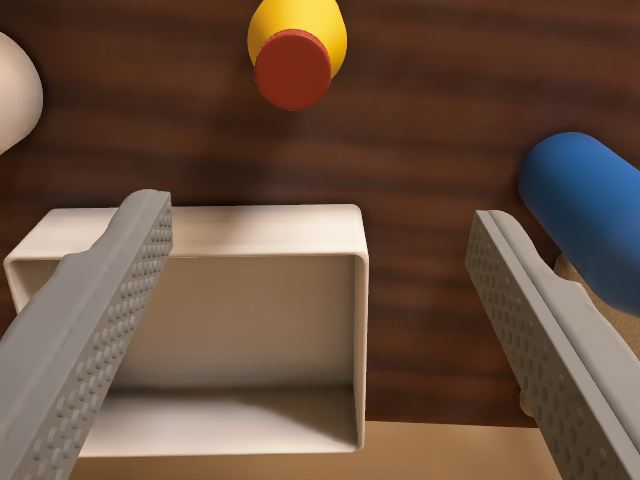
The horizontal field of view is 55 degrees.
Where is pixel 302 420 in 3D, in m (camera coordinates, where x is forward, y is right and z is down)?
(0.509, -0.014, 0.149)

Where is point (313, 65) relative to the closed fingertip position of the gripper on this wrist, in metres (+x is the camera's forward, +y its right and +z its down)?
(0.100, -0.003, -0.073)

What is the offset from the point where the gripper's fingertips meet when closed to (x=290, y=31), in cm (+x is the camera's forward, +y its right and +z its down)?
(9.8, -1.3, -8.7)

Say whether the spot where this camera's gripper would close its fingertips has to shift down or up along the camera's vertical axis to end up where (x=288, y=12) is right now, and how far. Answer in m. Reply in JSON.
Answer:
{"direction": "up", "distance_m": 0.111}

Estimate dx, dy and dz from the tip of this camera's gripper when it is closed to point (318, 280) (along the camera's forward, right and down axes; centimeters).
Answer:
(32.7, -0.2, 3.6)

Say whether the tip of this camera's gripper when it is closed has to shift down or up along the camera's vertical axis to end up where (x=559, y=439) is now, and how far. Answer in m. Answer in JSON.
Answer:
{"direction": "down", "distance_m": 0.038}

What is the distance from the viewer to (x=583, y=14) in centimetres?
41.1

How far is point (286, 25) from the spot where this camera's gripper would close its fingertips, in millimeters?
164

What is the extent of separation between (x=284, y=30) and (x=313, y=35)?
1.3cm

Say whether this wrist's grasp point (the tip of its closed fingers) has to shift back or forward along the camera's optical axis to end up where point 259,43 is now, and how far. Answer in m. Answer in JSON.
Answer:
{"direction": "forward", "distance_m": 0.143}

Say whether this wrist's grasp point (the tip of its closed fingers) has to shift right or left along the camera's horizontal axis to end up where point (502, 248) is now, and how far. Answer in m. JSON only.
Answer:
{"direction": "right", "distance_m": 0.043}

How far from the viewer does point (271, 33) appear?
11.78 inches

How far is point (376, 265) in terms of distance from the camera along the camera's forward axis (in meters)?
0.496

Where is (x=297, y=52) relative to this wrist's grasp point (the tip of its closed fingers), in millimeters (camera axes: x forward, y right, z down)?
(97, -10, -78)

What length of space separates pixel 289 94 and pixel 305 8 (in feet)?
0.216

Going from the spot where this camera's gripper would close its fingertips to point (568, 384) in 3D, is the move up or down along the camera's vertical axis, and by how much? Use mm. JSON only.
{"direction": "down", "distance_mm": 28}

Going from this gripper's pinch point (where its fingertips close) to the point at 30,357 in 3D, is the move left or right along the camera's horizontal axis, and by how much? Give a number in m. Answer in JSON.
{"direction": "left", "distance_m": 0.046}

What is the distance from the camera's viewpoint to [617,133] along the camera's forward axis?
1.471 feet

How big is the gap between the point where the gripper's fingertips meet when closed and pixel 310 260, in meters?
0.319
